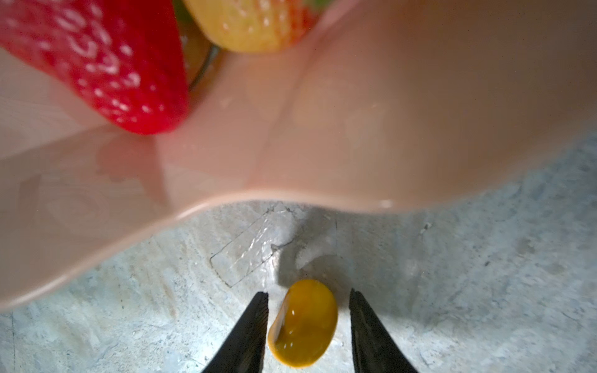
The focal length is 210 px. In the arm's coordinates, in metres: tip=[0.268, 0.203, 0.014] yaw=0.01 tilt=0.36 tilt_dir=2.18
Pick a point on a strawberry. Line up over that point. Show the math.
Strawberry: pixel (106, 45)
Spot straight below the gripper: (304, 303)
Offset right in the picture ≈ -0.030 m
Offset up in the picture ≈ 0.083 m
Picture right, in the arm's axes = (cos(yaw), sin(yaw)) = (cos(0.01), sin(0.01)) = (1.000, 0.010)
Picture up, in the arm's axes = (-sin(yaw), cos(yaw)) = (-0.010, 1.000)
Move = offset right × picture right + offset up × picture up = -0.030 × (1.000, 0.010) + 0.083 × (-0.010, 1.000) = (-0.031, 0.083) m
Target = tip + move = (0.268, 0.203) + (-0.031, 0.083) = (0.237, 0.286) m
Distance to move = √((-0.031)² + 0.083²) = 0.089 m
Lined up before moving (within 0.02 m)? 0.089 ≥ 0.02, so no
